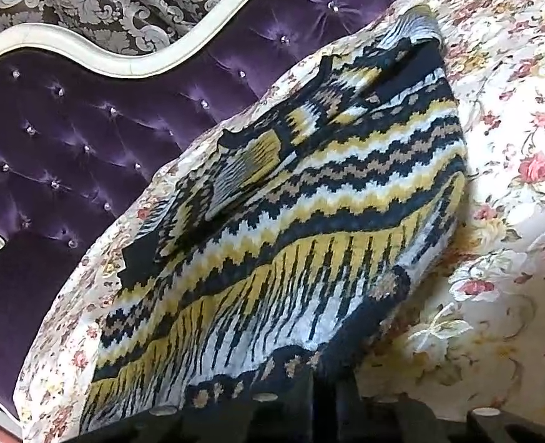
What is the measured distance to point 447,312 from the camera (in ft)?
0.618

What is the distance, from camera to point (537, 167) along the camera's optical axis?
8.37 inches

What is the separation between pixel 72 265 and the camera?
84.5 centimetres

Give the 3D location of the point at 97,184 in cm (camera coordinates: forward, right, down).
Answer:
(85.7, -34.0, -7.7)

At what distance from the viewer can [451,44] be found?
0.364m

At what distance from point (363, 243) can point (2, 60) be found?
88.6 cm

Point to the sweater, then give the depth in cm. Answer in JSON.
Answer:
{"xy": [306, 235], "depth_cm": 27.2}

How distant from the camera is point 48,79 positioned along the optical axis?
794 millimetres

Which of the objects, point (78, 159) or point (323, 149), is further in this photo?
point (78, 159)

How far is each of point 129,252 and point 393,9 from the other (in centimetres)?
44.6

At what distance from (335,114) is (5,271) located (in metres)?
0.711

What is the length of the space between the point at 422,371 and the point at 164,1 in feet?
2.691

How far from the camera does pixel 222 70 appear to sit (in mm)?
738

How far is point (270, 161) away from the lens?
39.3cm

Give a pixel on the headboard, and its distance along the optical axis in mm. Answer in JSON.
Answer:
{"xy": [131, 123], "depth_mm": 813}

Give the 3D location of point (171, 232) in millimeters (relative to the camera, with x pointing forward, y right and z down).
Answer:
(453, -100, 10)

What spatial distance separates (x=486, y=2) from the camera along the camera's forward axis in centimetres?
37.9

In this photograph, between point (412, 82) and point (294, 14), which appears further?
point (294, 14)

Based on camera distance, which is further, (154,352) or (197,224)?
(197,224)
